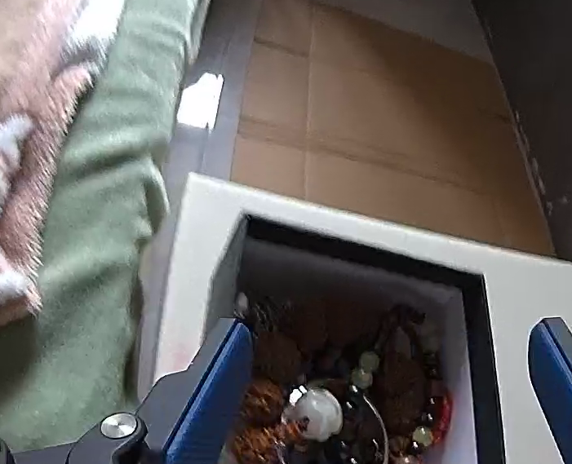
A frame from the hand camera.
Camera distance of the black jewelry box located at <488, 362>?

0.181 metres

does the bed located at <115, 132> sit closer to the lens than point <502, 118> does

Yes

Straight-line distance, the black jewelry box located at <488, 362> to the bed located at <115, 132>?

0.215 metres

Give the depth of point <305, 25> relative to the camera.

1.101 metres

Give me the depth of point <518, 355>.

0.259 metres

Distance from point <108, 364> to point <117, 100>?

0.146 metres

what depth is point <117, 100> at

0.269 metres

